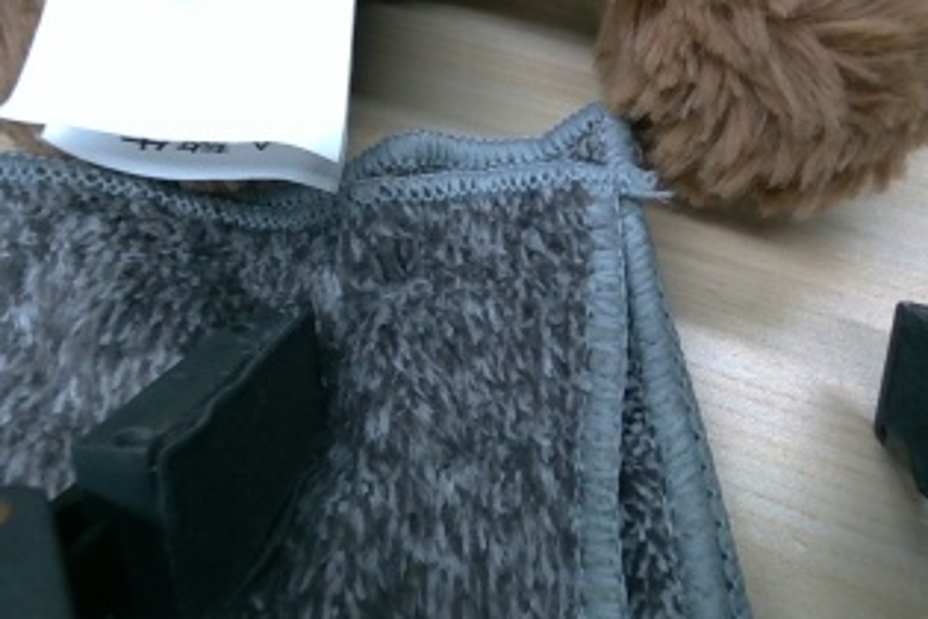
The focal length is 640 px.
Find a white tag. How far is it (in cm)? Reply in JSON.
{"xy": [187, 60], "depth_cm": 8.8}
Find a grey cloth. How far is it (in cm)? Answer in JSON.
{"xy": [508, 517], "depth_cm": 8.0}
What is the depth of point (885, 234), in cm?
11.7
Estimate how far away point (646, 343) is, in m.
0.091
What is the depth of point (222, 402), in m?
0.061
